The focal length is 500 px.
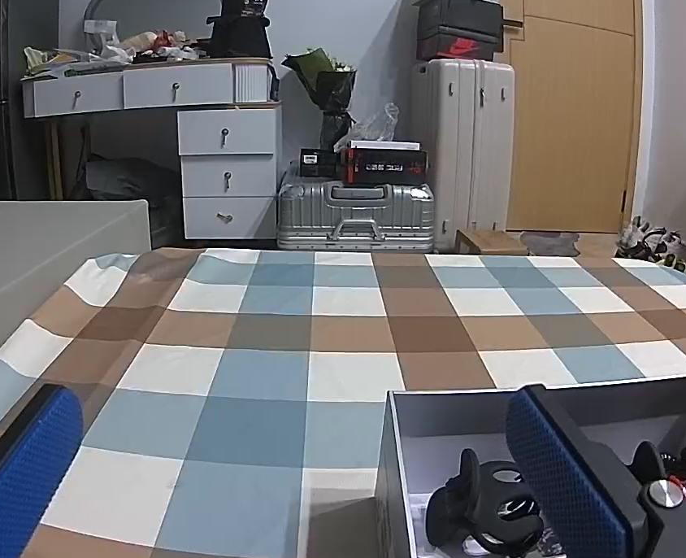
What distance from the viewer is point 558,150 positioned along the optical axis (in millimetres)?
2159

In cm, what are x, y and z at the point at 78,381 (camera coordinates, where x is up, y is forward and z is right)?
(-7.3, 30.4, -17.9)

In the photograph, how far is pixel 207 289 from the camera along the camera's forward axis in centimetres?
46.7

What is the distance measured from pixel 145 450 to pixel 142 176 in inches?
71.55

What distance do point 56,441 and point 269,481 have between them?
0.175m

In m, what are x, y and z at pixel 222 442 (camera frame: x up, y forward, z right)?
(-0.093, 0.265, -0.066)

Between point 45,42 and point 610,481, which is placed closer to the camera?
point 610,481

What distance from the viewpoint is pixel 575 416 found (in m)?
0.215

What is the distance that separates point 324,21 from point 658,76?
1.658 meters

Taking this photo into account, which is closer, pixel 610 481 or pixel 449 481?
pixel 610 481

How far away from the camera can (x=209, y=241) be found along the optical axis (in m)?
1.758

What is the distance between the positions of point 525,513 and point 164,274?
41.1 centimetres

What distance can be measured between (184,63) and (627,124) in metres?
2.049

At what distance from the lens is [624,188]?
2.235 metres

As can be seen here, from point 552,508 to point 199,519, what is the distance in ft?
0.592

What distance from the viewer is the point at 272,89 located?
1.689m

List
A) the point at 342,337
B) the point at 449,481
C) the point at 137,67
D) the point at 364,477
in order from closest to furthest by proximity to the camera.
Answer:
1. the point at 449,481
2. the point at 364,477
3. the point at 342,337
4. the point at 137,67

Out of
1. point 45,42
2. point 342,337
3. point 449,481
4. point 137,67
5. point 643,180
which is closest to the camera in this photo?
point 449,481

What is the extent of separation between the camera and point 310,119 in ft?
6.485

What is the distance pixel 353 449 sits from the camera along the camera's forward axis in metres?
0.267

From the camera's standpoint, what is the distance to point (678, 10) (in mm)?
1698

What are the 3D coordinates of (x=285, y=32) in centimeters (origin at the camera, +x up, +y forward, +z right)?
(102.0, 189.6, -22.3)

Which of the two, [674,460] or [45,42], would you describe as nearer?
[674,460]
